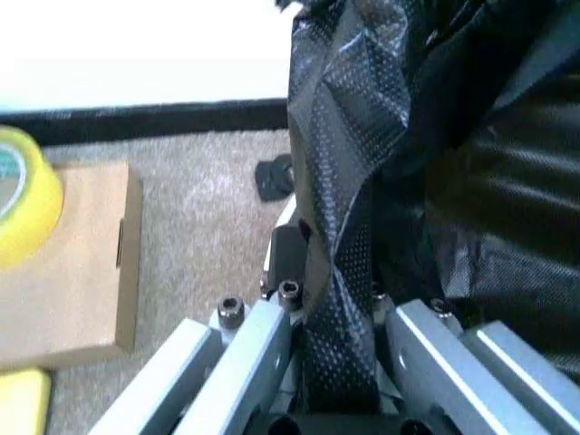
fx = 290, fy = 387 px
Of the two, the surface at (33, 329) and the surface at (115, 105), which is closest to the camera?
The surface at (33, 329)
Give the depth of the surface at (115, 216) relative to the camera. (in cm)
Roughly 37.4 cm
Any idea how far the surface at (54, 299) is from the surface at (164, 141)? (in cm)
Roughly 24.1 cm
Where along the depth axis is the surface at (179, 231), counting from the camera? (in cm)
Roughly 44.2 cm
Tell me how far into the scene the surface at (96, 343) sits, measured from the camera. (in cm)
Roughly 31.9 cm
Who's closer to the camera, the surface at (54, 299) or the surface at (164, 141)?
The surface at (54, 299)
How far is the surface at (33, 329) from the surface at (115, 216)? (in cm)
Roughly 12.3 cm
